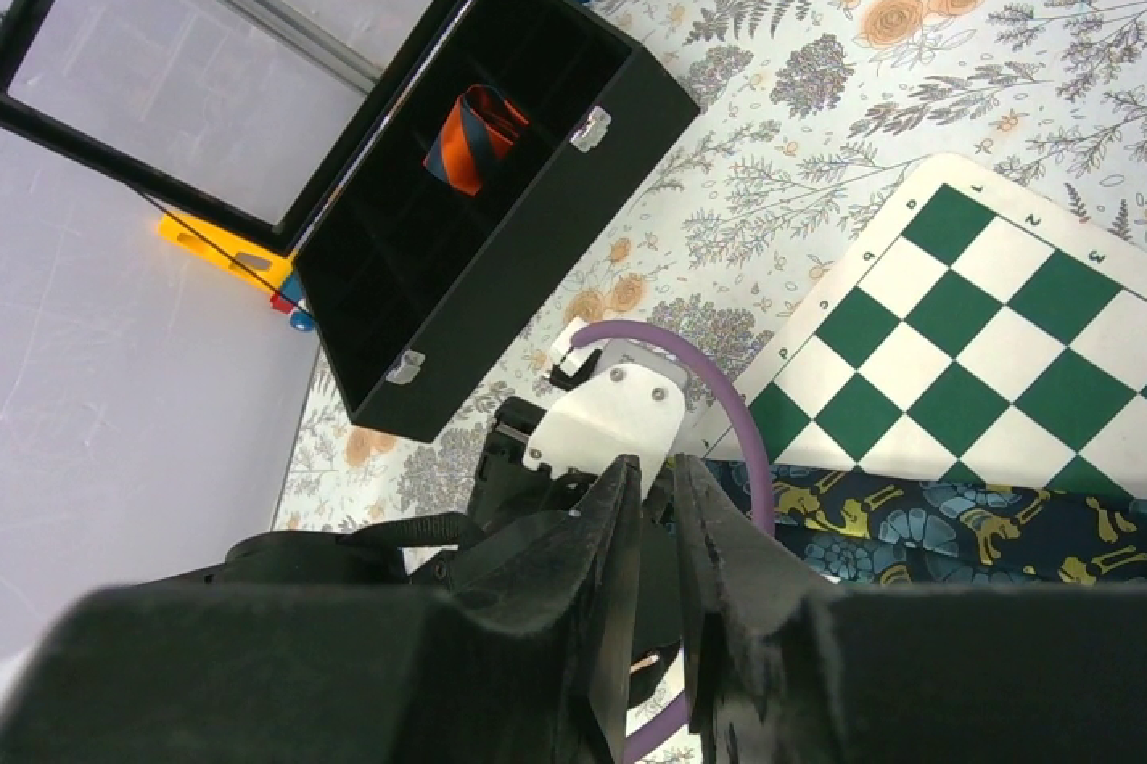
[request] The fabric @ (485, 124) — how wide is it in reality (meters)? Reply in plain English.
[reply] The width across the fabric @ (485, 124) works out to 0.051m.
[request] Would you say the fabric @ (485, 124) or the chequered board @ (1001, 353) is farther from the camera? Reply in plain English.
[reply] In this photo, of the fabric @ (485, 124) and the chequered board @ (1001, 353), the more distant one is the fabric.
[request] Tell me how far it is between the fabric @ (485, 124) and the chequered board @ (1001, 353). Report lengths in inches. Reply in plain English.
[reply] From the fabric @ (485, 124) to the chequered board @ (1001, 353) it is 15.9in.
